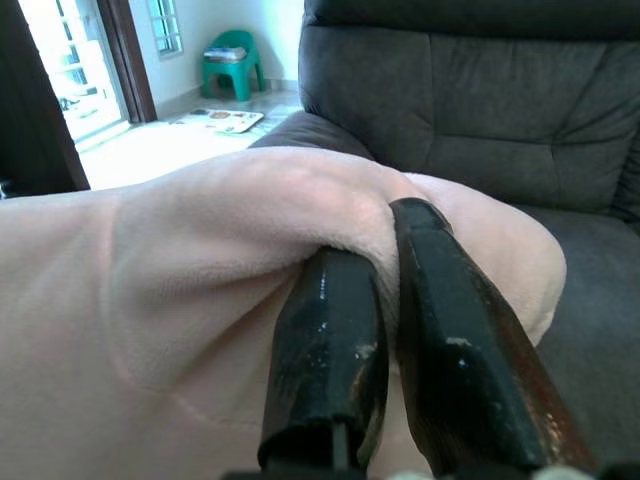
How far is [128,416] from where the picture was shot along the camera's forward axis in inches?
4.10

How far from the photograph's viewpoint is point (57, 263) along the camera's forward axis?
0.115 meters

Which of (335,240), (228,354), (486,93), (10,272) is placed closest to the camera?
(335,240)

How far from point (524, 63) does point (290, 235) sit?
2.854ft

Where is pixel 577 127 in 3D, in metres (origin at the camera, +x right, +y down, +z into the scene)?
(0.489, -0.208, 0.782)

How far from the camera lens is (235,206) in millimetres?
78

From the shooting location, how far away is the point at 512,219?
0.346 ft

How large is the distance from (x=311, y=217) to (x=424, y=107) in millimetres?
812

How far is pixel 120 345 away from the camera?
0.325 ft

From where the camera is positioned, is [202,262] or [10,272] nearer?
[202,262]

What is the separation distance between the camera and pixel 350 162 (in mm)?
91

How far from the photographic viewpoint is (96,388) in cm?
10.5

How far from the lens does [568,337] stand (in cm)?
50.0

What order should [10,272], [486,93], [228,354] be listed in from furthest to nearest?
[486,93]
[10,272]
[228,354]

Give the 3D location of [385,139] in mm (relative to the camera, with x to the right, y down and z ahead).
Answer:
(128, -198, 838)

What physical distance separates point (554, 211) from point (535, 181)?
70 millimetres

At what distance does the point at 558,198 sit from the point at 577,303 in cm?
34.1

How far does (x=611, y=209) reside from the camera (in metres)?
0.818

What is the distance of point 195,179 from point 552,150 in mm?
867

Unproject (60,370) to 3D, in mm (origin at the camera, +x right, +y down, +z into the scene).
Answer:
(-72, 37, 109)

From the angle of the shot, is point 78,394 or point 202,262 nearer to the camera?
point 202,262

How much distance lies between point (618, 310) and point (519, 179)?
0.346 meters

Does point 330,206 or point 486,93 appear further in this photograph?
point 486,93
